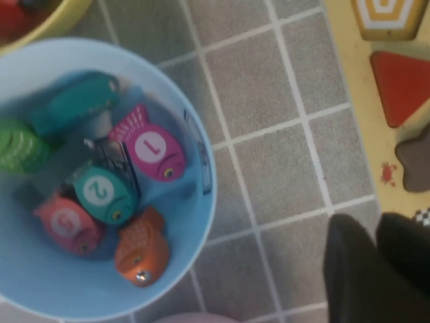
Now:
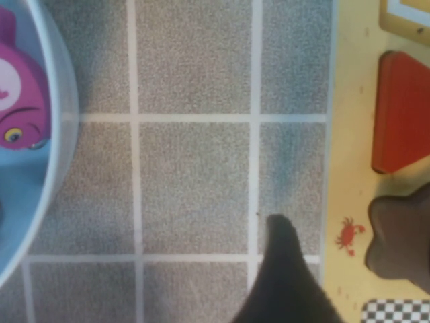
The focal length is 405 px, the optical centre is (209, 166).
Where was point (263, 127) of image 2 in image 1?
[310, 123]
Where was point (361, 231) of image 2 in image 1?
[395, 168]
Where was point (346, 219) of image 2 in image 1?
[383, 164]
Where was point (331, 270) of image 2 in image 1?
[384, 200]
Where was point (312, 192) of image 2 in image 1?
[355, 153]
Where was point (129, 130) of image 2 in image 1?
[228, 151]
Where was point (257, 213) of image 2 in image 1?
[324, 178]
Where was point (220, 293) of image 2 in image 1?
[316, 237]
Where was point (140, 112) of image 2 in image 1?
[231, 137]
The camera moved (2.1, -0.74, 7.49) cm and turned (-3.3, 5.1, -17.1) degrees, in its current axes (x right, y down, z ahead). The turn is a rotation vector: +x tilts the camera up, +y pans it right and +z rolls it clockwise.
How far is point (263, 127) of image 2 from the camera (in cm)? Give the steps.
Match in image 1: (310, 123)
Lens distortion: small
Corrected for the turn = (310, 123) rotated by (3.3, -5.1, 17.1) degrees = (285, 127)
Shift in x = 285 - 263 = 22 px
Pixels from centre = 285 - 209 = 76 px
Depth = (focal length * move right - pixels from centre * move ahead) / shift = (405 * 2.1 - 76 * 7.49) / 22 = (850.5 - 569.24) / 22 = 281.26 / 22 = 12.8 cm
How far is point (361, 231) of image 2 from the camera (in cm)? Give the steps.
Match in image 1: (395, 168)
Lens distortion: small
Corrected for the turn = (395, 168) rotated by (3.3, -5.1, 17.1) degrees = (348, 193)
Shift in y = 193 - 231 = -38 px
Pixels from centre = 193 - 166 = 27 px
Depth = (focal length * move down - pixels from centre * move ahead) / shift = (405 * (-0.74) - 27 * 7.49) / (-38) = (-299.7 - 202.23) / (-38) = -501.93 / (-38) = 13.2 cm
